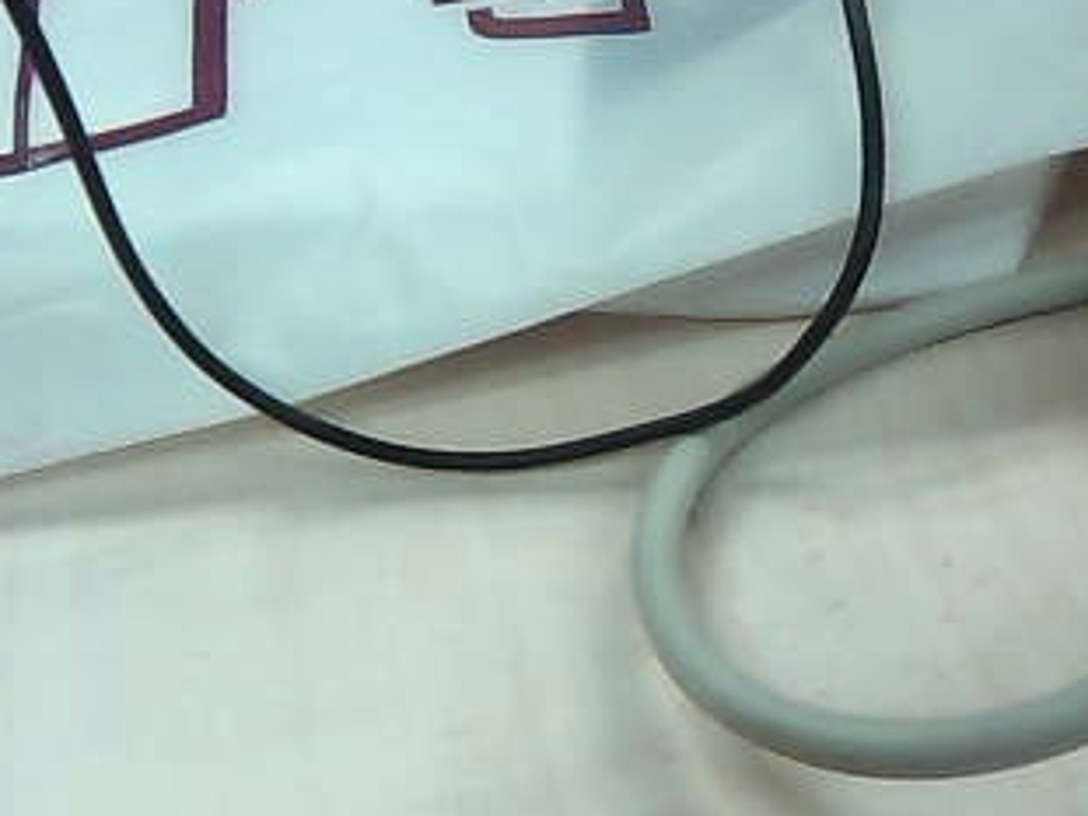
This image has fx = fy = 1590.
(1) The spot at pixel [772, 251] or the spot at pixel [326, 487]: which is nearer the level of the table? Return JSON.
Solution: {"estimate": "spot at pixel [326, 487]"}
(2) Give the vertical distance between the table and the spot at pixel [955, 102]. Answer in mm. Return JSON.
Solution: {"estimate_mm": 40}
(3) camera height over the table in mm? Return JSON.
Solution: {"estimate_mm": 172}
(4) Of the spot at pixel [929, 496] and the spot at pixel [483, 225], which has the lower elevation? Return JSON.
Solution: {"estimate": "spot at pixel [929, 496]"}
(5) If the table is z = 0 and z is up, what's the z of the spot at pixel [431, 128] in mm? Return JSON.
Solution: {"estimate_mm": 30}
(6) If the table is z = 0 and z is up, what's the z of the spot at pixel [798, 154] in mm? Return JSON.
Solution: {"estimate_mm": 35}
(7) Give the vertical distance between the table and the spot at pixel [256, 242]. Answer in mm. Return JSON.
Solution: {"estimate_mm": 25}
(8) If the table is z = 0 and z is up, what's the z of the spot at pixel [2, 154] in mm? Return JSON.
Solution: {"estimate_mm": 28}
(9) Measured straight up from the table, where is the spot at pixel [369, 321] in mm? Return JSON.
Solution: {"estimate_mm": 21}
